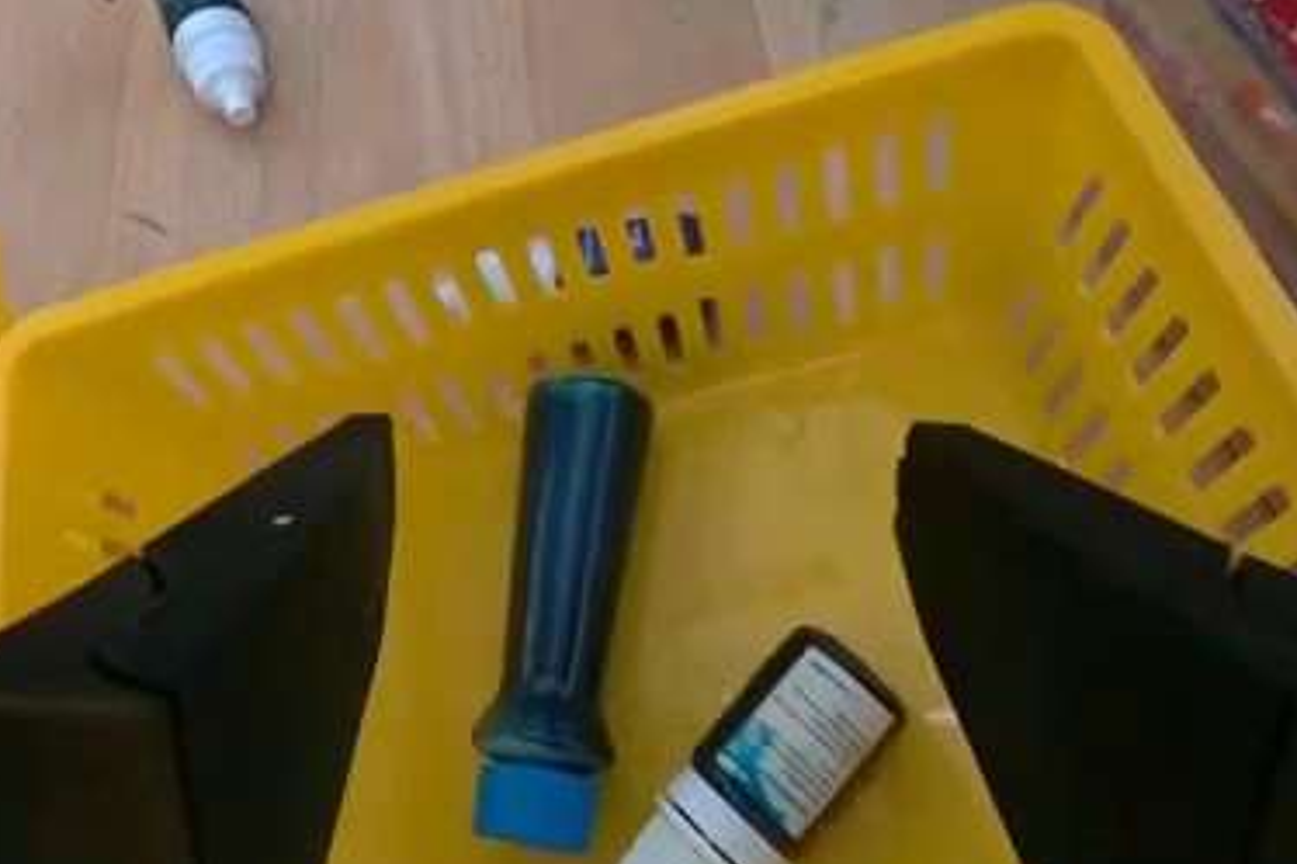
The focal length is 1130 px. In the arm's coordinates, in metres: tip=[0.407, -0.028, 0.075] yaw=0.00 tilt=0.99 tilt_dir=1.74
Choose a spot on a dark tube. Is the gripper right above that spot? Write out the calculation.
Dark tube: pixel (553, 598)
Going straight down, the gripper lands at: (720, 654)
Error right in the image ≈ -0.021 m
Error up in the image ≈ 0.005 m
Image right, in the arm's axes = (cos(yaw), sin(yaw)) = (cos(0.00), sin(0.00)) = (1.000, 0.000)
Image up, in the arm's axes = (-sin(yaw), cos(yaw)) = (0.000, 1.000)
Move = error right × image right + error up × image up = -0.021 × (1.000, 0.000) + 0.005 × (0.000, 1.000) = (-0.021, 0.005) m
Target = tip + move = (0.407, -0.028) + (-0.021, 0.005) = (0.386, -0.023) m
Distance to move = √((-0.021)² + 0.005²) = 0.022 m
Lined up (within 0.02 m)? 0.022 ≥ 0.02, so no
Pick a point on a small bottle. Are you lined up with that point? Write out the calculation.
Small bottle: pixel (764, 754)
Going straight down, the gripper lands at: (720, 654)
Error right in the image ≈ 0.006 m
Error up in the image ≈ -0.016 m
Image right, in the arm's axes = (cos(yaw), sin(yaw)) = (cos(0.00), sin(0.00)) = (1.000, 0.000)
Image up, in the arm's axes = (-sin(yaw), cos(yaw)) = (0.000, 1.000)
Move = error right × image right + error up × image up = 0.006 × (1.000, 0.000) + (-0.016) × (0.000, 1.000) = (0.006, -0.016) m
Target = tip + move = (0.407, -0.028) + (0.006, -0.016) = (0.413, -0.044) m
Distance to move = √(0.006² + (-0.016)²) = 0.017 m
Lined up (within 0.02 m)? 0.017 < 0.02, so yes
